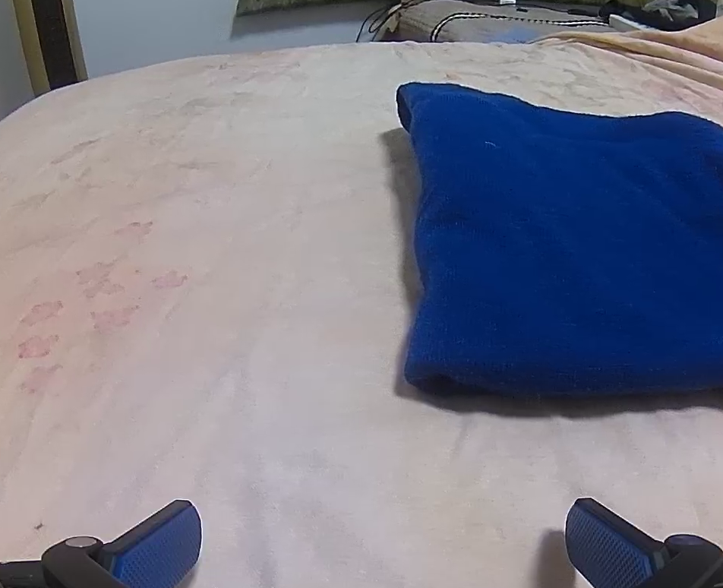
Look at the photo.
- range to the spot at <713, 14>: 0.980 m
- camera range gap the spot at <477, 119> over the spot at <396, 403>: 0.099 m
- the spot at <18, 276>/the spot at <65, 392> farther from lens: the spot at <18, 276>
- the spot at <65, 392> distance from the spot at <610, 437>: 0.213 m
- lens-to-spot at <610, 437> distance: 0.177 m
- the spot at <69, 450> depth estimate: 0.186 m
